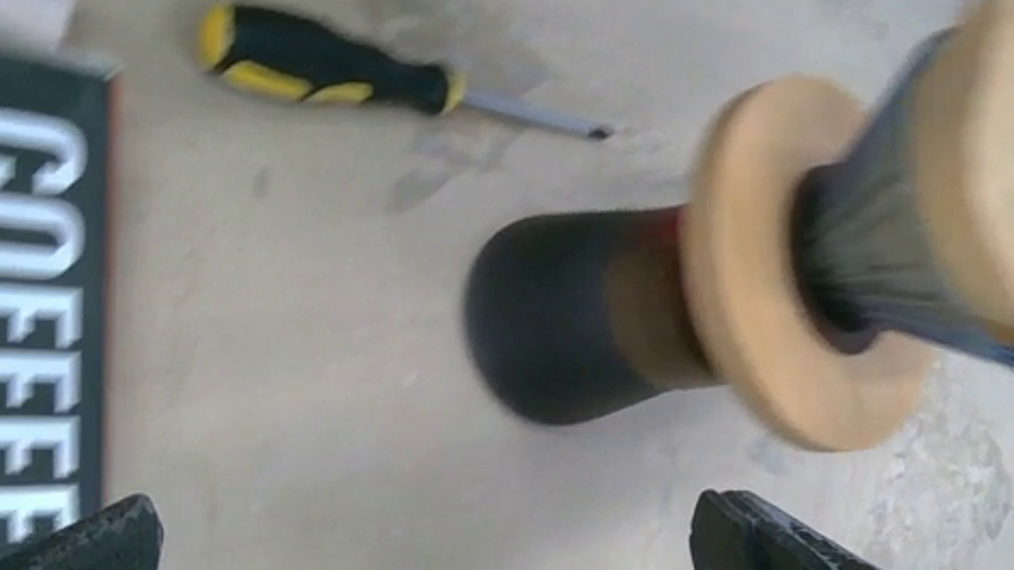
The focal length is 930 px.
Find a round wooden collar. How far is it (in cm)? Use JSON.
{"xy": [834, 399], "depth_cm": 28.2}
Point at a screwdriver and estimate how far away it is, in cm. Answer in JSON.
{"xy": [271, 50], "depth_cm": 30.8}
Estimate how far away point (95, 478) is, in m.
0.236
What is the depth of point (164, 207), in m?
0.307
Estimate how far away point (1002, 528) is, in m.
0.647
